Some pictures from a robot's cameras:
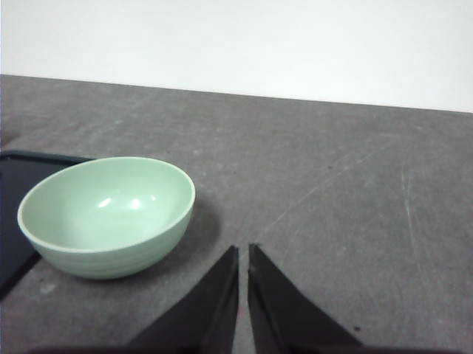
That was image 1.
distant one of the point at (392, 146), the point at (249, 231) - the point at (392, 146)
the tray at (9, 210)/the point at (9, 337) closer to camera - the point at (9, 337)
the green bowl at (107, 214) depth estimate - 345 millimetres
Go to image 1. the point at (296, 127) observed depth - 575 millimetres
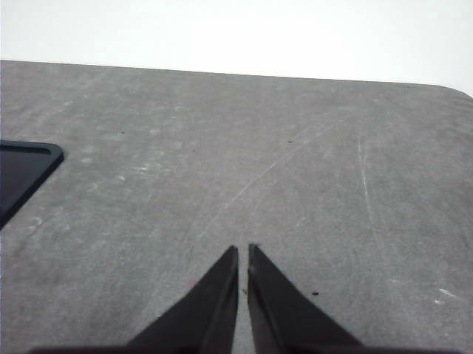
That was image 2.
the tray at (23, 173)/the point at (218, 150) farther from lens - the point at (218, 150)
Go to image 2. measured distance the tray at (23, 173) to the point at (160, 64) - 410 millimetres
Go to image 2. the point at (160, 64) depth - 687 millimetres
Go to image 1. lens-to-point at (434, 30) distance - 614 millimetres
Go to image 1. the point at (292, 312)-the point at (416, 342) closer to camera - the point at (292, 312)
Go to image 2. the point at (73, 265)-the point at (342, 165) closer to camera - the point at (73, 265)
